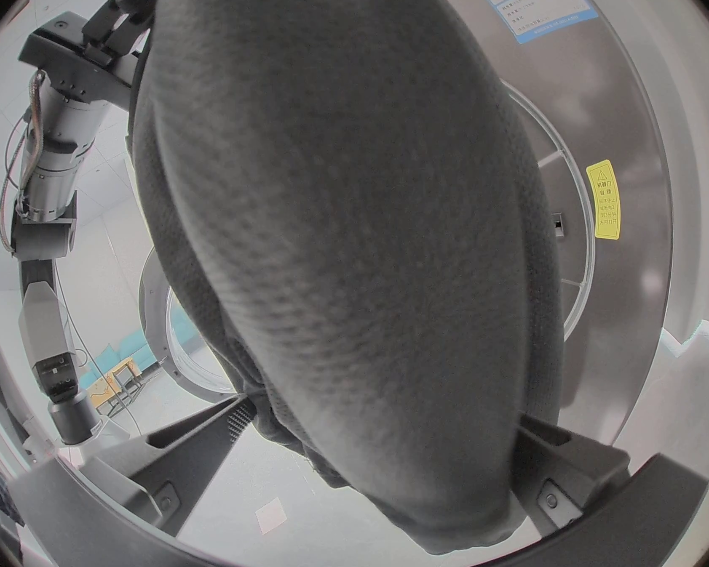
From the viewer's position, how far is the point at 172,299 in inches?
14.10

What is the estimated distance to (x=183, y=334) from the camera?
14.58 inches

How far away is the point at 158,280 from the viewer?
1.144 ft

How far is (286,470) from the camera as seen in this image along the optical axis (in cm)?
52.0

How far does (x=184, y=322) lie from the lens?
1.216ft

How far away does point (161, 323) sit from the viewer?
0.358 m
